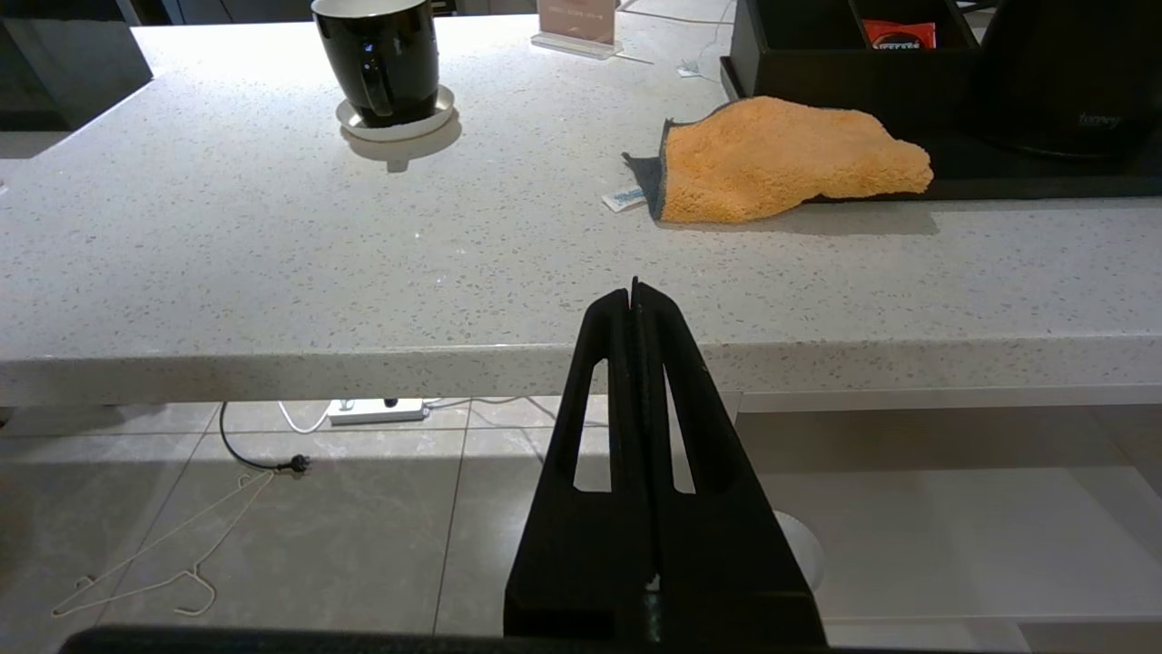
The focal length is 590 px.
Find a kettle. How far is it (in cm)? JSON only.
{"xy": [1058, 73], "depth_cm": 40.6}
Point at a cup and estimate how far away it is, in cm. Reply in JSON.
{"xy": [381, 58], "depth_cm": 44.5}
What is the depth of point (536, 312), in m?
0.33
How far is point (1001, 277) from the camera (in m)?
0.35
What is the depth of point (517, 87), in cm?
56.6
